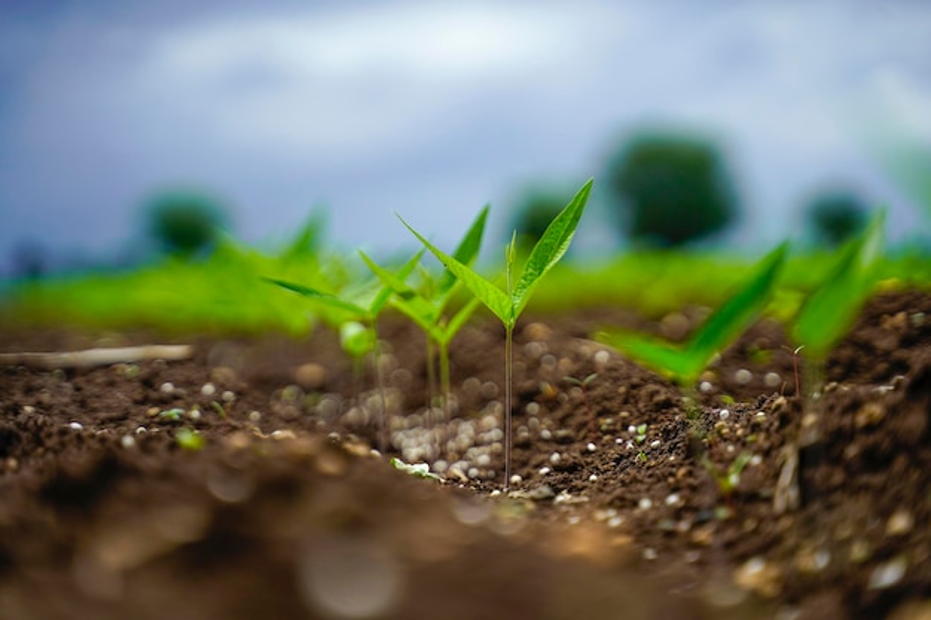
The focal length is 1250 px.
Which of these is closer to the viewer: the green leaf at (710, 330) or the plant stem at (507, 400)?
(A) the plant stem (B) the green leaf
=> (B) the green leaf
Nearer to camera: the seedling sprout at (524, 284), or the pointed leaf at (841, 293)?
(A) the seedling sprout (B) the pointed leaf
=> (B) the pointed leaf
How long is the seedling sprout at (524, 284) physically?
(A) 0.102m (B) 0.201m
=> (A) 0.102m
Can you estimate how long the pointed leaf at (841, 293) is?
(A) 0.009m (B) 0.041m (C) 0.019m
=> (B) 0.041m
